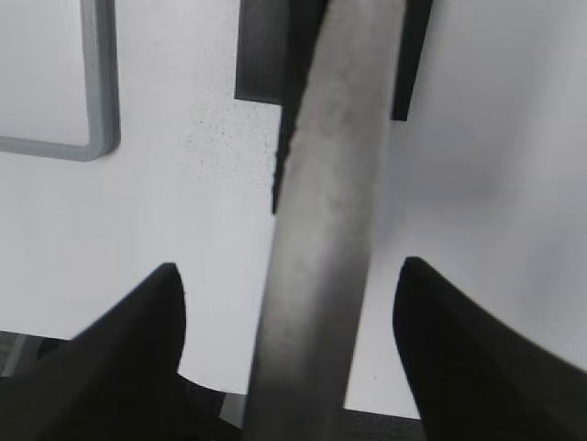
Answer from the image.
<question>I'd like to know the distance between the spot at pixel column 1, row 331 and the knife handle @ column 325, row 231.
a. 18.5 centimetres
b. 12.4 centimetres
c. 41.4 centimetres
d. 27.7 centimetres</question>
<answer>d. 27.7 centimetres</answer>
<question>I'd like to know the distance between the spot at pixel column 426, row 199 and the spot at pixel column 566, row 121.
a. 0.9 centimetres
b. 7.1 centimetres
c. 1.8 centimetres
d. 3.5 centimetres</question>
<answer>b. 7.1 centimetres</answer>
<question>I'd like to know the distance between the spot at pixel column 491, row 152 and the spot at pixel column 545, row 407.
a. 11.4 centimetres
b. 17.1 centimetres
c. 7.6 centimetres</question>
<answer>b. 17.1 centimetres</answer>
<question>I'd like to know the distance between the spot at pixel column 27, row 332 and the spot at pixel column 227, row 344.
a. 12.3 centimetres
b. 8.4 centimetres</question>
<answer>a. 12.3 centimetres</answer>
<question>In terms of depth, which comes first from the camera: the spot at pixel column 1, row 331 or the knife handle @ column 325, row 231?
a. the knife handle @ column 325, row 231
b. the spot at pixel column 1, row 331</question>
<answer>a. the knife handle @ column 325, row 231</answer>
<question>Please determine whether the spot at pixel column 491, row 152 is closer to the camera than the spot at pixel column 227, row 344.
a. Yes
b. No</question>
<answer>a. Yes</answer>
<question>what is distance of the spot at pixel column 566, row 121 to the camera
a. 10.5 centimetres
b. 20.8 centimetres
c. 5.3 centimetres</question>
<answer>b. 20.8 centimetres</answer>
